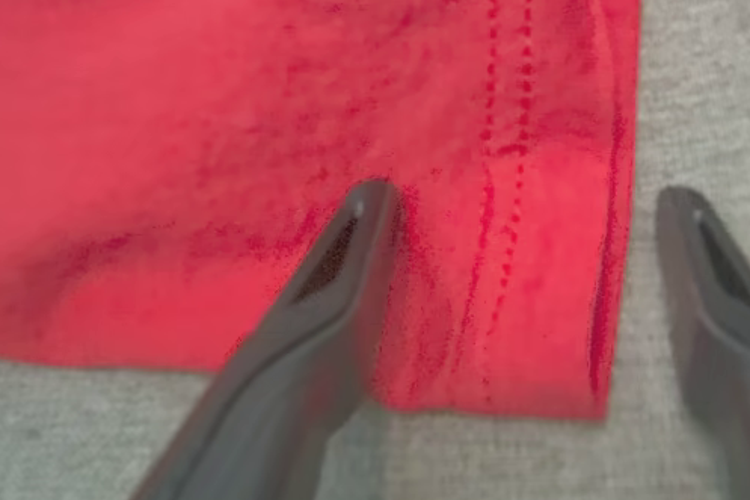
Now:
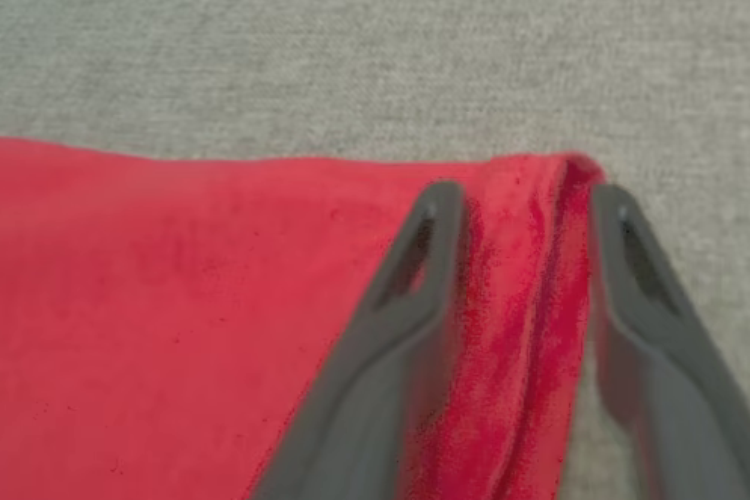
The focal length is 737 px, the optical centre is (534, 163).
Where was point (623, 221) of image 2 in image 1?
on the gripper
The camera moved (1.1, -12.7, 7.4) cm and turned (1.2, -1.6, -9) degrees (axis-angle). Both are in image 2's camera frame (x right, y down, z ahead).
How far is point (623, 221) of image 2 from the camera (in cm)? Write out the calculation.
Match in image 1: it moves with the camera, so can't triangulate
Depth ≈ 9.3 cm
